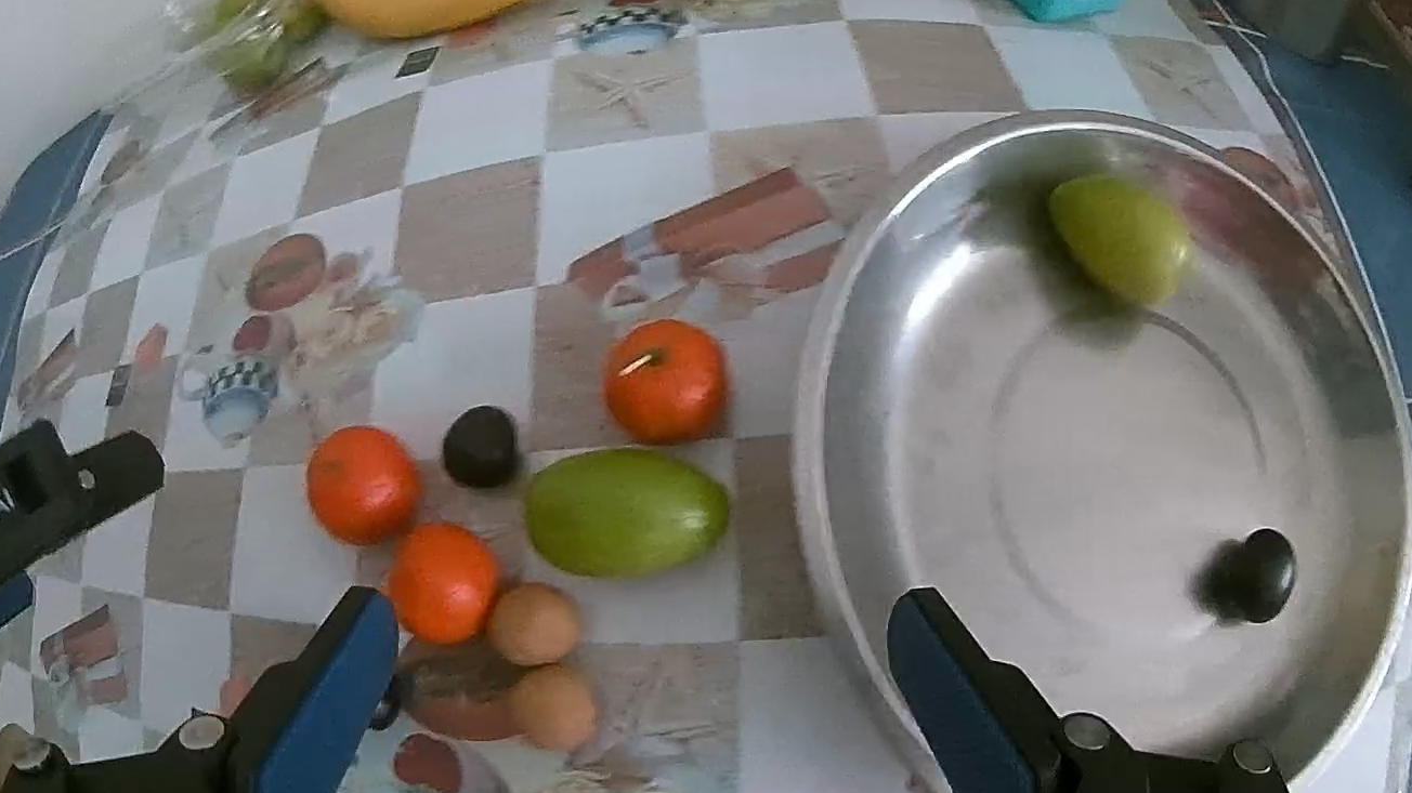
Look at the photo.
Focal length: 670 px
how long the green mango near (626,512) is (centimetres)? Tell me briefly. around 5.6 cm
How far from the camera would you say the green mango near (626,512) is (centimetres)? Answer in a sentence. That's 17.5 cm.
Teleop here, how wide is the green mango near (626,512) so I can set the jaws (centimetres)? Tell me briefly. Just about 3.5 cm.
Find the depth of the large steel bowl near (1022,444). Give it in centimetres. Tell me briefly. Estimated at 18.3 cm.
